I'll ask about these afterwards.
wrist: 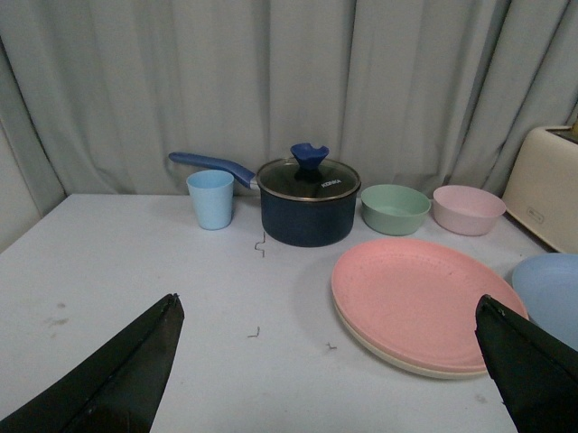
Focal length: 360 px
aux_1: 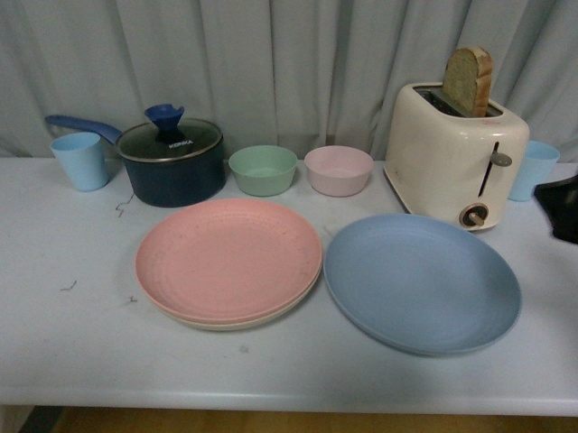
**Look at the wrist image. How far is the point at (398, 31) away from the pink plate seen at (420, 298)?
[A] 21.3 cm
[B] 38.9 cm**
B

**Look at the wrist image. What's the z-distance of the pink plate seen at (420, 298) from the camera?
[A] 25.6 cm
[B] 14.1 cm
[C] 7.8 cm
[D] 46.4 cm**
D

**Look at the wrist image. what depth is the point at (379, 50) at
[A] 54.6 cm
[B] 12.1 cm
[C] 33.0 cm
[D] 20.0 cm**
A

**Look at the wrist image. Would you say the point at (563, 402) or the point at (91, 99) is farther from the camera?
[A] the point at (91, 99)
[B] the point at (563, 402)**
A

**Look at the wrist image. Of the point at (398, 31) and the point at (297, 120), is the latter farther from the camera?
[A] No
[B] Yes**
B

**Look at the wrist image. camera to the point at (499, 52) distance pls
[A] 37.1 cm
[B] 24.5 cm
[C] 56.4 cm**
C

